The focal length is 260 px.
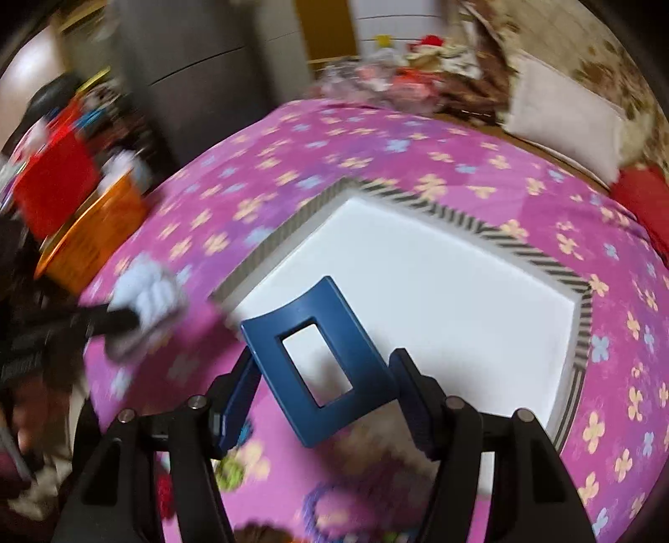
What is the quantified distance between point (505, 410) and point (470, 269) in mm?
147

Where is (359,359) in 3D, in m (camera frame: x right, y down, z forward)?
(0.016, 0.032, 0.106)

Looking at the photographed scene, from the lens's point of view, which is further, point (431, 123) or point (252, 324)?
point (431, 123)

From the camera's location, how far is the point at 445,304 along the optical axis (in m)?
0.221

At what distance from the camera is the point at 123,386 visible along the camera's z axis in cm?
23.1

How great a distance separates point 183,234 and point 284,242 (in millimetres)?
217

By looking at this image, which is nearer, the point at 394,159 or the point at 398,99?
the point at 394,159

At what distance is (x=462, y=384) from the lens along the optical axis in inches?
6.96

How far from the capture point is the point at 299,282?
0.269 metres

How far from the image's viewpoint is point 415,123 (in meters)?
0.489

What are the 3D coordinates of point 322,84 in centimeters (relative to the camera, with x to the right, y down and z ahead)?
(-0.1, -64.9, 63.7)

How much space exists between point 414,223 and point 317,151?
28.2 cm

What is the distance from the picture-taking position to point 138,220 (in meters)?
0.438

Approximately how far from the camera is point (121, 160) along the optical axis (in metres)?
0.373

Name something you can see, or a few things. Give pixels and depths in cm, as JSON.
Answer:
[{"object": "bed", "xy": [376, 146], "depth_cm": 43.2}, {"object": "white tray", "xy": [439, 292], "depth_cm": 23.0}]

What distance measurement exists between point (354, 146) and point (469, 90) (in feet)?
1.612

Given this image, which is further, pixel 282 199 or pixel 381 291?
pixel 282 199

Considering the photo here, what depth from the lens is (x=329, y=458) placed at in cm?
16.6
